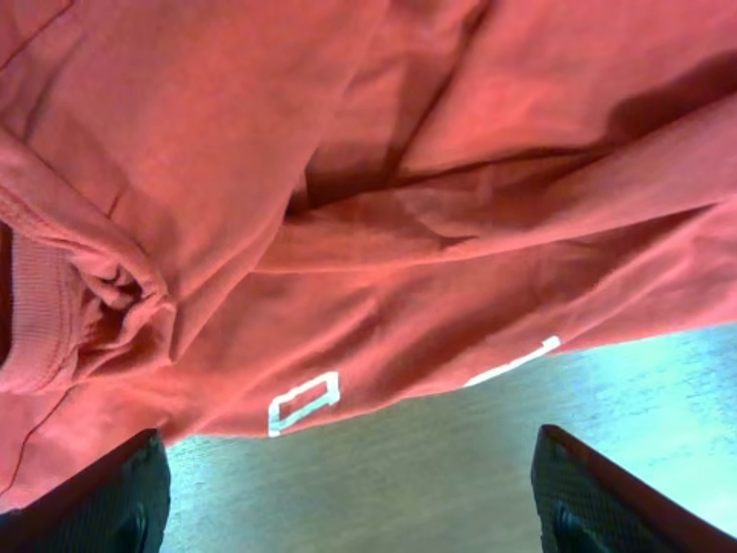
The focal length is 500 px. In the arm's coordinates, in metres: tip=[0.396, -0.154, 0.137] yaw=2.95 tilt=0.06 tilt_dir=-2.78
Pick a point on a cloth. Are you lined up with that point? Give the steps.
Cloth: pixel (324, 200)
Spot straight below the gripper: (336, 244)
Offset right in the picture ≈ -0.004 m
Offset up in the picture ≈ 0.012 m
Picture right, in the arm's axes = (cos(yaw), sin(yaw)) = (cos(2.95), sin(2.95)) = (-0.982, 0.190)
Picture up, in the arm's axes = (-sin(yaw), cos(yaw)) = (-0.190, -0.982)
Move = offset right * picture right + offset up * picture up = -0.004 * (-0.982, 0.190) + 0.012 * (-0.190, -0.982) = (0.002, -0.013) m
Target = tip + move = (0.396, -0.154) + (0.002, -0.013) = (0.398, -0.167) m
Distance to move = sqrt(0.002^2 + (-0.013)^2) = 0.013 m
Lined up (within 0.02 m)? 0.013 < 0.02, so yes
